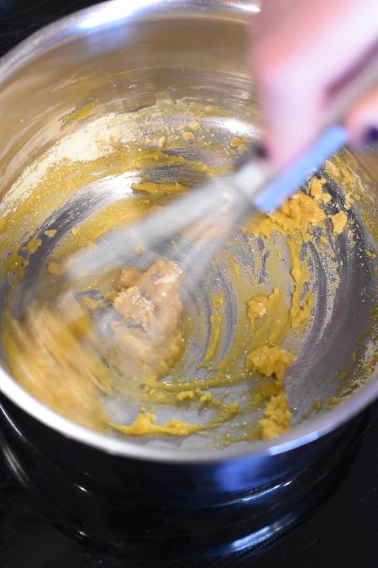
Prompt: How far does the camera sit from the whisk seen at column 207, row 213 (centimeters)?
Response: 42.3 centimetres

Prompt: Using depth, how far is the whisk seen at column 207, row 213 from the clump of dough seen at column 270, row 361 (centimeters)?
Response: 9.4 centimetres

